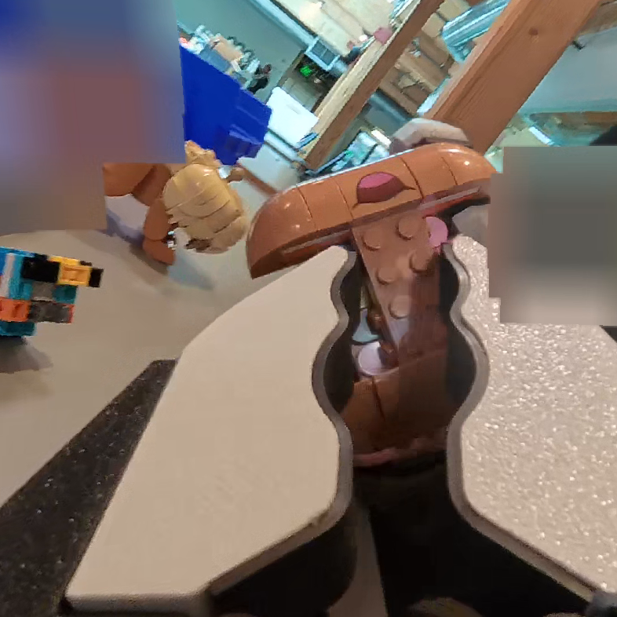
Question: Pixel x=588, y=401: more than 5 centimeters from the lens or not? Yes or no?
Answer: yes

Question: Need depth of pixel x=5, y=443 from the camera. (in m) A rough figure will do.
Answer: ~0.22 meters

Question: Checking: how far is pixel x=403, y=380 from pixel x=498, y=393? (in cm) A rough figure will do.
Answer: ~4 centimeters

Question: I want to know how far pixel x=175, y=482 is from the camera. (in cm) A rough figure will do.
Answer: ~8 centimeters

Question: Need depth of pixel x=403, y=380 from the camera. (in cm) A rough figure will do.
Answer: ~13 centimeters

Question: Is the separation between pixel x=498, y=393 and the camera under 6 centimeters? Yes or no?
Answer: no

